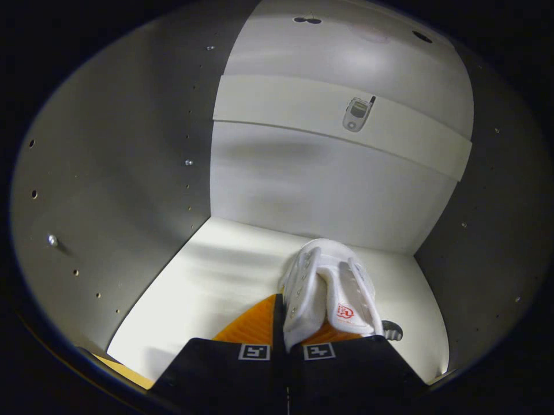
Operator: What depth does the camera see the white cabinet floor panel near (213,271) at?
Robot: about 7.2in
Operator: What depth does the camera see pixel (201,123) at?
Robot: about 7.2in
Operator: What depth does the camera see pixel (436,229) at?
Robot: about 7.9in
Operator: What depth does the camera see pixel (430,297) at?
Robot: about 6.1in
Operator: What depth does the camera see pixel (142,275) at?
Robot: about 5.4in
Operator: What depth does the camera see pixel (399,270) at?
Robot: about 8.2in
